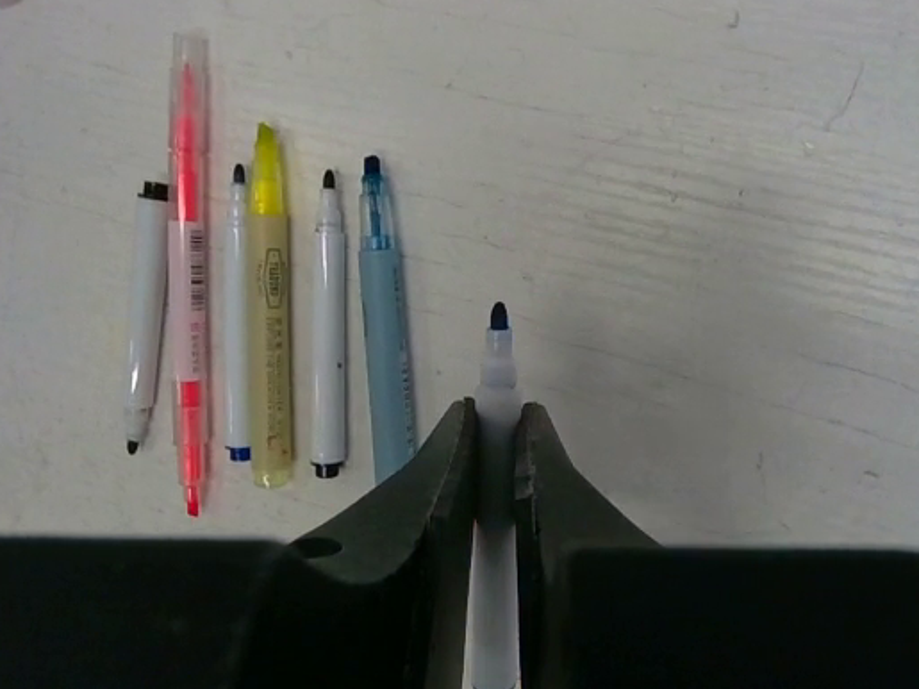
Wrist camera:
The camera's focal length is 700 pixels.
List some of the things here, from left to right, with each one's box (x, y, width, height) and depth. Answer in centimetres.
yellow highlighter: [248, 123, 45, 366]; 19.8 cm
blue highlighter: [359, 155, 57, 329]; 19.3 cm

